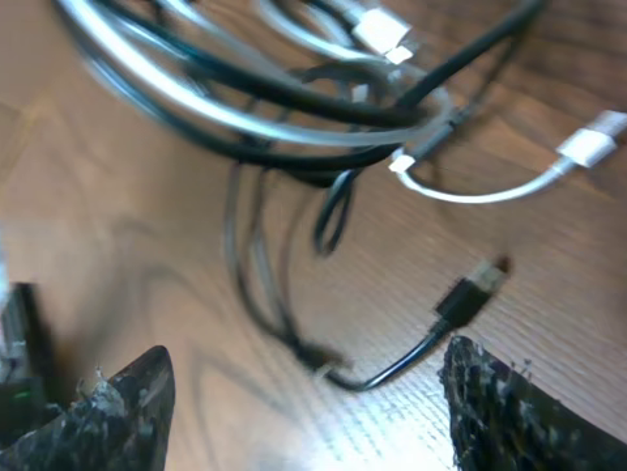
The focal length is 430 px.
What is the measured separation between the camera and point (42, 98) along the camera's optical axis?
756 millimetres

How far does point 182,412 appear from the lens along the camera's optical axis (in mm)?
306

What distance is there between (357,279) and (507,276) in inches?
3.12

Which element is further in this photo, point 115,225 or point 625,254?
point 115,225

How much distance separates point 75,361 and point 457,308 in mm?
396

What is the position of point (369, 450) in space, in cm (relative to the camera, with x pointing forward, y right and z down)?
(21.3, 2.8, 10.7)

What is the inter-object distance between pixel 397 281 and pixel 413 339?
1.21 inches

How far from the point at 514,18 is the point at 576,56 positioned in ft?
0.14

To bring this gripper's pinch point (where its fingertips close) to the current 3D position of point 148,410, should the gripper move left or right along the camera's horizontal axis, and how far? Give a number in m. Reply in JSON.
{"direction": "left", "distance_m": 0.029}

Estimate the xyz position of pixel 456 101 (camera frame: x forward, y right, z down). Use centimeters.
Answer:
(23.2, 7.7, -7.3)

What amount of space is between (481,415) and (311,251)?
0.635 ft

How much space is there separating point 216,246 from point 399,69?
18.3 cm

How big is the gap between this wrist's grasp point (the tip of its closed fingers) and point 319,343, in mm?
155

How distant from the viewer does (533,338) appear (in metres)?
0.18

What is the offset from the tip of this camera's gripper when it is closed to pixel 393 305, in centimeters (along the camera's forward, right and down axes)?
(12.9, 4.6, 0.2)

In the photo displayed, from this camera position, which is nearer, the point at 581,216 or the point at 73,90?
the point at 581,216

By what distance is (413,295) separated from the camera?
8.62 inches

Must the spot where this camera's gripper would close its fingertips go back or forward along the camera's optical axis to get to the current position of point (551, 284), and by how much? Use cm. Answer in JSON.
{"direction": "forward", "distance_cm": 8.7}

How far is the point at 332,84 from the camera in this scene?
294mm

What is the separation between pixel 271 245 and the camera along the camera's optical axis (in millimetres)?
292

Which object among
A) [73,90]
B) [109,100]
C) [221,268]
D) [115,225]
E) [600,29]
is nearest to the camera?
[600,29]

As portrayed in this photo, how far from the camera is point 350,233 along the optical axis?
25.3cm

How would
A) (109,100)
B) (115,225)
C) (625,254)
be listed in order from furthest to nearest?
(109,100), (115,225), (625,254)

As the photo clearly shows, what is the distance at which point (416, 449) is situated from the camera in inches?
7.83

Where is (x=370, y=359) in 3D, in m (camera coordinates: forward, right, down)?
(0.225, 0.030, 0.065)

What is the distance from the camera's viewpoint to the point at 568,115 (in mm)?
195

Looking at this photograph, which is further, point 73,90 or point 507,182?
point 73,90
